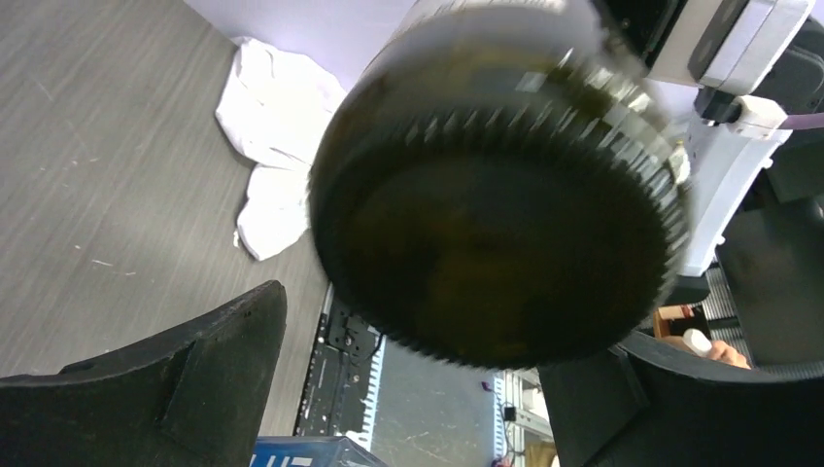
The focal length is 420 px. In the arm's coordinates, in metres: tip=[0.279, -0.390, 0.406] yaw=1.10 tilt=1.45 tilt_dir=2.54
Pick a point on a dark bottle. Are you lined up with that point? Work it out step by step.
Dark bottle: at (498, 199)
Going straight down, the gripper lands at: (95, 397)
Offset right in the image ≈ -0.049 m (as if seen from straight overhead; perspective puts the point's pixel right of the landing spot)
Offset up in the image ≈ -0.019 m (as if seen from straight overhead; perspective puts the point's pixel above the landing spot)
Image right, in the arm's axes = (cos(yaw), sin(yaw)) = (cos(1.10), sin(1.10)) = (0.454, 0.891)
Image up, in the arm's axes = (-sin(yaw), cos(yaw)) = (-0.891, 0.454)
Move = offset right * image right + offset up * image up = -0.049 * (0.454, 0.891) + (-0.019) * (-0.891, 0.454) = (-0.005, -0.052) m
New position = tip + move = (0.279, -0.390) + (-0.005, -0.052) = (0.274, -0.442) m
Distance to move = sqrt((-0.005)^2 + (-0.052)^2) = 0.052 m
Lined up (within 0.02 m)? 0.052 >= 0.02, so no
